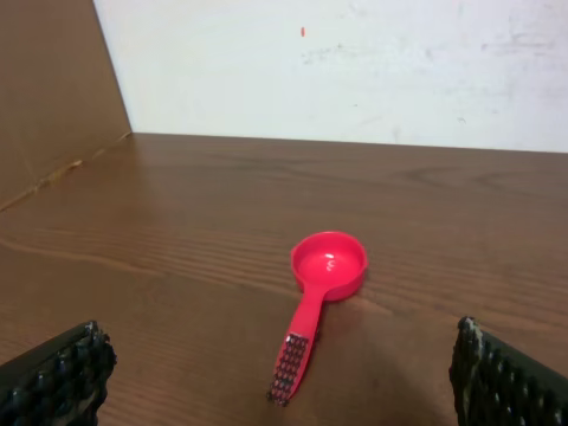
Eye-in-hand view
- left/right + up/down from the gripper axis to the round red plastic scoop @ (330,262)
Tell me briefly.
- Move 0.042 m to the right and 0.124 m down.
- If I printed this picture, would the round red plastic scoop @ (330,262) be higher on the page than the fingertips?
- Yes.
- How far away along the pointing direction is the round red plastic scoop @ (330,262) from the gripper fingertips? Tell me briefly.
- 0.227 m or so.
